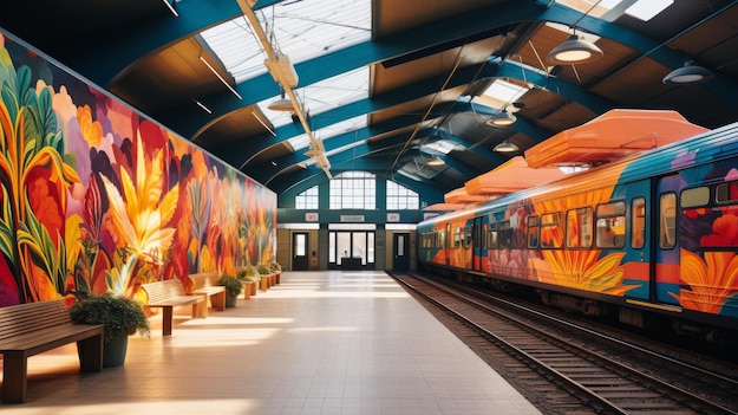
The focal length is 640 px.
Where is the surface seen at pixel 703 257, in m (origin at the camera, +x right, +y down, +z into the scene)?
(3.83, 0.57, 7.38)

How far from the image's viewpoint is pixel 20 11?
918cm

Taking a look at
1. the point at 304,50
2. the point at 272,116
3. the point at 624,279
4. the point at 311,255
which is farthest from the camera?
the point at 311,255

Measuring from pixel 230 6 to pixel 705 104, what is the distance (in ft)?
39.7

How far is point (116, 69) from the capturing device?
34.6 feet

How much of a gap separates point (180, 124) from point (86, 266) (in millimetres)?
7888

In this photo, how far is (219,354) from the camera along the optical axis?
8170 millimetres

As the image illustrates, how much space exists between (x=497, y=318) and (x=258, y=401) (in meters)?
8.44

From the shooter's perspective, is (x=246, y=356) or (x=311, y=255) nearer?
(x=246, y=356)

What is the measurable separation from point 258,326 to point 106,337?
13.3ft

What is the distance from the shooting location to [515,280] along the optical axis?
1556cm

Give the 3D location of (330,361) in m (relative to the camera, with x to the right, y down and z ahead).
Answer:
(-0.47, 1.84, 7.69)

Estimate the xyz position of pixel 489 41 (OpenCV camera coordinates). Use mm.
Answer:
(3207, -4402, 17128)

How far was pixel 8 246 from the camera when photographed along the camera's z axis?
6.58m

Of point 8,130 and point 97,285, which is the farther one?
point 97,285

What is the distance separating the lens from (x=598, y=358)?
811cm

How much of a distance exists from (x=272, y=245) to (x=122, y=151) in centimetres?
1904

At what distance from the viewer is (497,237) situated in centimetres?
1744

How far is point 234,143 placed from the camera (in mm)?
22199

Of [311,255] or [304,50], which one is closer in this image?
[304,50]

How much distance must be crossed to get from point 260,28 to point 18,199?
3792 mm

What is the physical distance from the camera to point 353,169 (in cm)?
3797

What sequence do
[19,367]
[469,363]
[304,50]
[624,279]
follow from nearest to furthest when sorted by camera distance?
[19,367] → [469,363] → [624,279] → [304,50]
